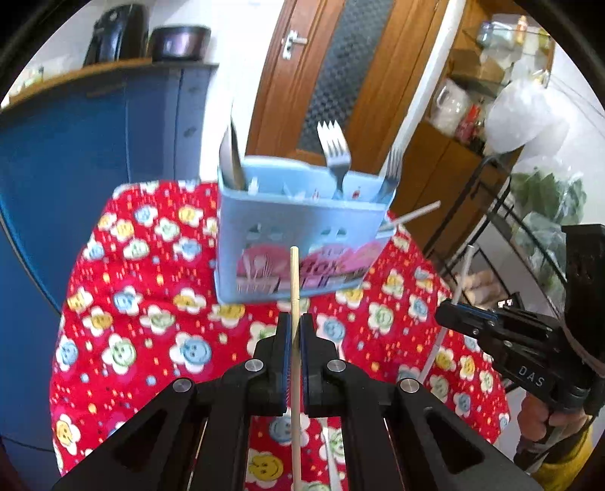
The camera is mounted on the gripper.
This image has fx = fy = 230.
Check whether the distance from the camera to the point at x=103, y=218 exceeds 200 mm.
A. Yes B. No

A

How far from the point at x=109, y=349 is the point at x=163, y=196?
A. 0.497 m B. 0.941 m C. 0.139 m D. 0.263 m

D

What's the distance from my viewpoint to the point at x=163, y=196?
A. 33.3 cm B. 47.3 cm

A

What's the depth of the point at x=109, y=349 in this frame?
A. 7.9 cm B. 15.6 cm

B

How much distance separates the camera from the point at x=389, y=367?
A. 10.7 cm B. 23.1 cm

B

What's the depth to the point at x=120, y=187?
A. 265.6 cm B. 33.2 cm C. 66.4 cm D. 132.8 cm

B

